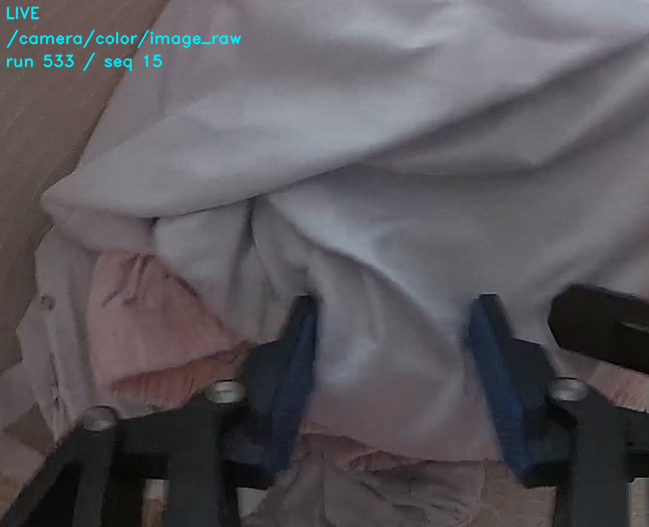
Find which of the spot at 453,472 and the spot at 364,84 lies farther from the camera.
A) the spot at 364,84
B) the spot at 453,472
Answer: B)
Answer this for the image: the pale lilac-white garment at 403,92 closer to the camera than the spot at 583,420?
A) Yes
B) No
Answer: B)
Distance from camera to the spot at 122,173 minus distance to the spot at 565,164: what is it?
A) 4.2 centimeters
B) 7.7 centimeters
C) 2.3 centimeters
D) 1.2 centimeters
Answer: C)
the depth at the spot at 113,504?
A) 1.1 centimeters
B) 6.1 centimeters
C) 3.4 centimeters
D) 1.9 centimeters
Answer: B)
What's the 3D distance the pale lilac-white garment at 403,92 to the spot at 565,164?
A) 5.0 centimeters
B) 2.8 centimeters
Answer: A)
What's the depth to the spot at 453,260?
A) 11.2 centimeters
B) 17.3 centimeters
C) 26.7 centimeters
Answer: A)
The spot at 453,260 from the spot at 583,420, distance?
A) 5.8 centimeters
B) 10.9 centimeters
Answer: A)
